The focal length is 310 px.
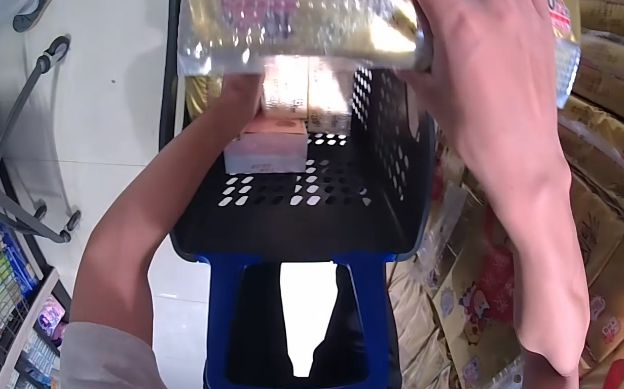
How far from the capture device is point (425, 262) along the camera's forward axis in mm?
695

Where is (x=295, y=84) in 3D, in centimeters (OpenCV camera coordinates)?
(-3.1, -21.3, 58.0)

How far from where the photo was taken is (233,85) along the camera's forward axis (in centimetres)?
37.4

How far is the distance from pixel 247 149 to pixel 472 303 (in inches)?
19.72

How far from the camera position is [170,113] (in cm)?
40.1

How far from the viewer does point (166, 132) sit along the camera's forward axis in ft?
1.301

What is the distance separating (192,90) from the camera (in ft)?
1.440

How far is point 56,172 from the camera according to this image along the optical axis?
1.003 meters

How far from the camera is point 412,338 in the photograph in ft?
2.408

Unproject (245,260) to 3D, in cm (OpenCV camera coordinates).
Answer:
(-10.1, 10.3, 46.8)

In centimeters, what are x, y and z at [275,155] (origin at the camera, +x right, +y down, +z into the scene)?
(-6.8, -7.3, 57.6)

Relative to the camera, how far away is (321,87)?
600 millimetres

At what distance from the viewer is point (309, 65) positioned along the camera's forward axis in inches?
22.59
